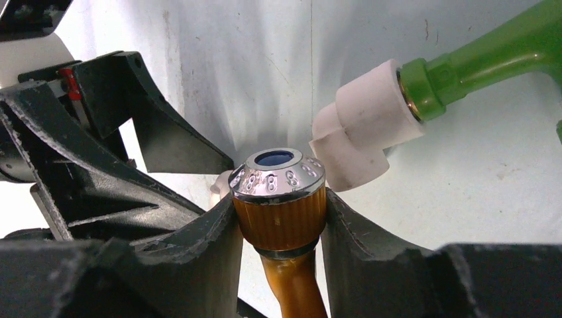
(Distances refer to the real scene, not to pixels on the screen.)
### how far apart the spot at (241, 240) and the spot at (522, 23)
About 5.5 inches.

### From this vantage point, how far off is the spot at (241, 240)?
About 5.4 inches.

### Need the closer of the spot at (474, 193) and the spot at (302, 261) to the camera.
The spot at (302, 261).

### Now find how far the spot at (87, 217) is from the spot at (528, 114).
About 9.1 inches.

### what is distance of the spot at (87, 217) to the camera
About 6.6 inches.

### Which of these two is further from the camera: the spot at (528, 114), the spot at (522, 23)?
The spot at (528, 114).

